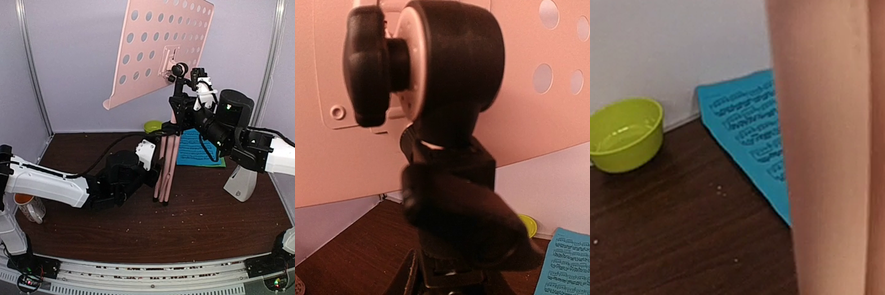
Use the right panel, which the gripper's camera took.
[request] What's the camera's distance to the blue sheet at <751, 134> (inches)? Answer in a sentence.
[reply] From where the picture was taken, the blue sheet at <751, 134> is about 20.5 inches away.
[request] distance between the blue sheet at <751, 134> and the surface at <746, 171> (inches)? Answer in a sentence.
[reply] The actual distance between the blue sheet at <751, 134> and the surface at <746, 171> is close to 2.8 inches.
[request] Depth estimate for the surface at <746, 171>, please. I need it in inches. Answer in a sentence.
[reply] The picture puts the surface at <746, 171> at a depth of 18.2 inches.
